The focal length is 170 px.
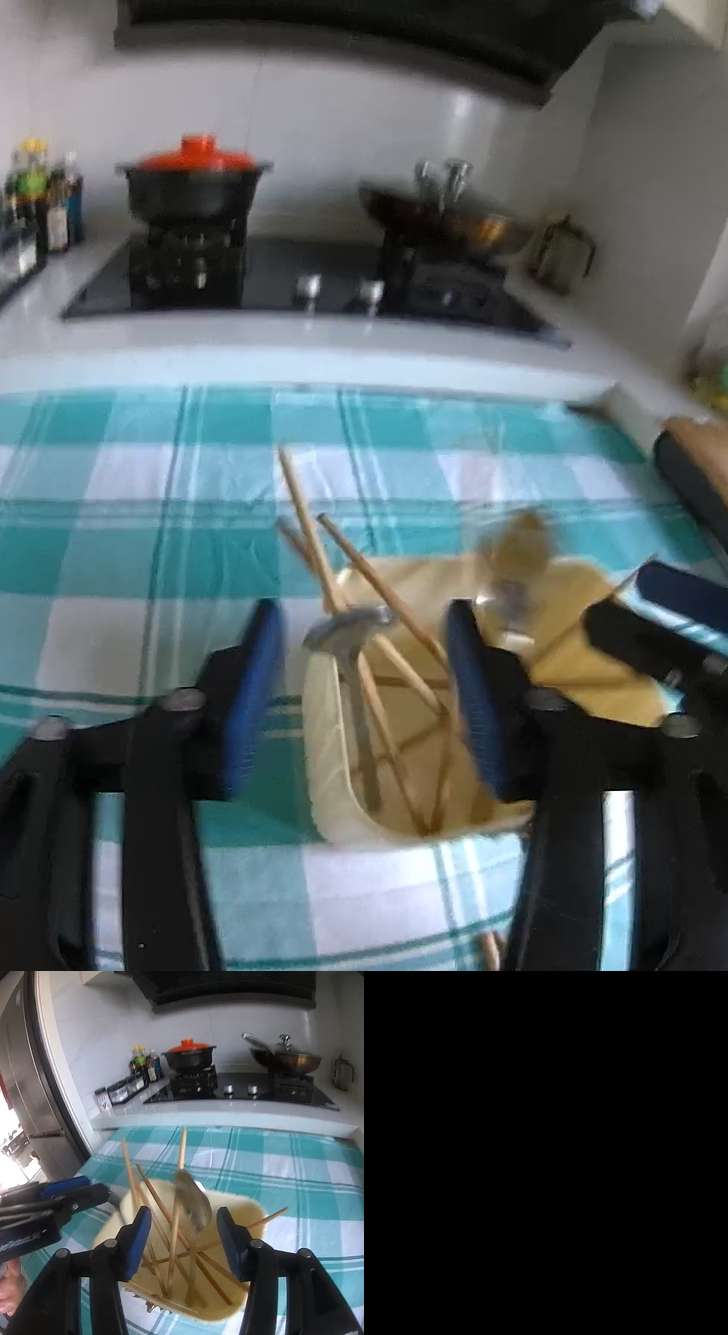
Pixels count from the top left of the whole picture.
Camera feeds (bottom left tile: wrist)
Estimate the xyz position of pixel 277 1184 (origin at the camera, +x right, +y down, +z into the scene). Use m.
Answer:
(0.197, 0.062, 0.315)

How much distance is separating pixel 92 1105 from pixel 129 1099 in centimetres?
18.4

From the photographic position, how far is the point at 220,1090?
2.092ft

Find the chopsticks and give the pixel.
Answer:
(130, 1167)

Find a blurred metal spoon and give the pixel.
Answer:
[193, 1197]

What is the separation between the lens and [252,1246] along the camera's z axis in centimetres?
7.0

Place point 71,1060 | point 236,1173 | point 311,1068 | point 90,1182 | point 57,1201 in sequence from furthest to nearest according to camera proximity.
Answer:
point 71,1060
point 311,1068
point 236,1173
point 90,1182
point 57,1201

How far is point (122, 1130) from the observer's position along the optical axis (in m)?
0.641

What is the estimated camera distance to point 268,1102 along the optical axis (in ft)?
1.623

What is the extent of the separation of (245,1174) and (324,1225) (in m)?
0.203

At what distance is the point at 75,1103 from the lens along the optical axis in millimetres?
611

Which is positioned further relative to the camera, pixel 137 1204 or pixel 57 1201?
pixel 137 1204

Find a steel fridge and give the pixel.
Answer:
(26, 1083)

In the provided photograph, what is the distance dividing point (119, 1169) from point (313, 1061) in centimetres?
77.6

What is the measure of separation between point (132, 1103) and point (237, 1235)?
739mm

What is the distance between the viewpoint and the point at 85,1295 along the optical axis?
0.189m

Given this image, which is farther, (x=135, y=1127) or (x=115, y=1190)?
(x=135, y=1127)

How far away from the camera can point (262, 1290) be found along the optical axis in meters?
0.043

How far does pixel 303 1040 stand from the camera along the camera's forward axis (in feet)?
2.017

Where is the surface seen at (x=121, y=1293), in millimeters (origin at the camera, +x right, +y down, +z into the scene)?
(-100, 224, 196)
